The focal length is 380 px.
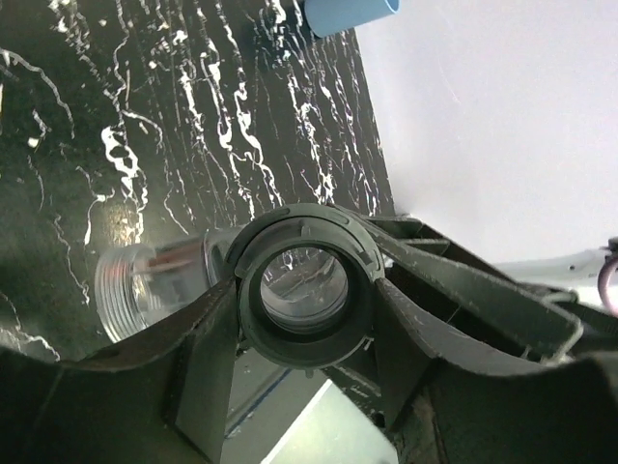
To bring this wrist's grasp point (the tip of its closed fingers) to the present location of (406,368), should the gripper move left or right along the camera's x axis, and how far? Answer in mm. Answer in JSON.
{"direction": "right", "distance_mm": 26}

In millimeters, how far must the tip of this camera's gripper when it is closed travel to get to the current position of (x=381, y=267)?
31

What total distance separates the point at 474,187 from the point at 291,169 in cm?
44.2

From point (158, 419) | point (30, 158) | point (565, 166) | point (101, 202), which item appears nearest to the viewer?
point (158, 419)

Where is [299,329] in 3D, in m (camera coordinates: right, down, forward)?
(-0.004, 0.038, 0.152)

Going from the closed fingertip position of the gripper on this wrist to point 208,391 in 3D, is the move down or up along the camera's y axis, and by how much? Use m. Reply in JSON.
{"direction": "down", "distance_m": 0.021}

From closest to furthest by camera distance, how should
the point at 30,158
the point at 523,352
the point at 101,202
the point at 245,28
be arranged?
the point at 523,352, the point at 30,158, the point at 101,202, the point at 245,28

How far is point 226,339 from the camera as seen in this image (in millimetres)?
117

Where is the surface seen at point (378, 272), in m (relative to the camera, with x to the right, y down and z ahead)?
(0.026, 0.014, 0.147)

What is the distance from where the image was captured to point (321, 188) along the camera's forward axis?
1.871ft

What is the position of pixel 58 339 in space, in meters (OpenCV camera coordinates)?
(-0.177, 0.073, 0.261)

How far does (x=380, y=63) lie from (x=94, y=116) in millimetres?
637

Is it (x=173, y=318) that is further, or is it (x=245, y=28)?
(x=245, y=28)

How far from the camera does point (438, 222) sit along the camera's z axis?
826 millimetres

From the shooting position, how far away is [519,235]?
2.462 feet

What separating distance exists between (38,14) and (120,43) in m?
0.06

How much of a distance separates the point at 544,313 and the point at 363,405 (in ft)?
0.31

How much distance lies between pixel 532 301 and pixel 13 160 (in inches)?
12.64

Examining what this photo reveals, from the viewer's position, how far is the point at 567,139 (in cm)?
66.2

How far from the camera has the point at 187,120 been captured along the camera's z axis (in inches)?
14.81

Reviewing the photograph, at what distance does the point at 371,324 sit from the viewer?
0.14 meters

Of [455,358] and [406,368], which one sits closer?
[455,358]

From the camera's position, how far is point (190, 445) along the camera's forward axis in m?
0.08

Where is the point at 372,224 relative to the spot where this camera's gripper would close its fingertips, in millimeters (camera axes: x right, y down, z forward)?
(34, -25, 48)

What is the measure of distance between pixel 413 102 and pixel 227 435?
68.8 centimetres

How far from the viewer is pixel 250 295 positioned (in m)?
0.14
